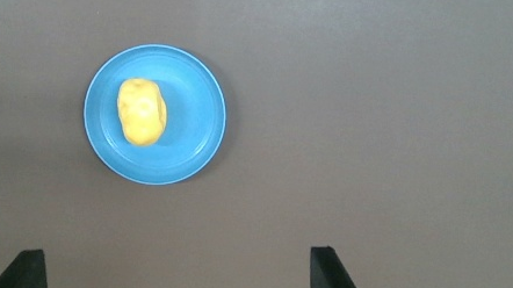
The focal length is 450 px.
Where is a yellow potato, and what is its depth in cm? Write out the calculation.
Pixel: (142, 108)
Edge pixels: (142, 79), (142, 145)
Size in the image = 145 - 79 = 66 px
True size: about 8.9 cm
Distance = focal length * true size / size in the image = 450 * 8.9 / 66 = 60.7 cm
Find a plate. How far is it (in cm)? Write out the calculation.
Pixel: (188, 143)
Edge pixels: (84, 114), (225, 114)
Size in the image = 225 - 84 = 141 px
True size: about 20.1 cm
Distance = focal length * true size / size in the image = 450 * 20.1 / 141 = 64.1 cm
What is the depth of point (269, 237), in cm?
67.0
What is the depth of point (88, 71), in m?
0.65
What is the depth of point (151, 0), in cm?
63.1
